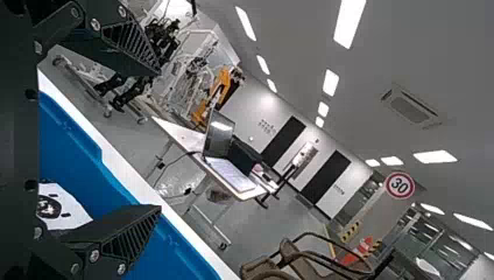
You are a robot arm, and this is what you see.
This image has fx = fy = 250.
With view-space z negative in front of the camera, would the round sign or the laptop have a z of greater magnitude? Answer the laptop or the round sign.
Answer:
the round sign
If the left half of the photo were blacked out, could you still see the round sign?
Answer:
yes
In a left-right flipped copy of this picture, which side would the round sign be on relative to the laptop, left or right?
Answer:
left
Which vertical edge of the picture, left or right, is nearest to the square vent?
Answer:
right
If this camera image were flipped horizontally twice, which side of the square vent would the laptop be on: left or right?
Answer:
left
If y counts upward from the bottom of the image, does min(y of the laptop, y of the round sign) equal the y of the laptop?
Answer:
no
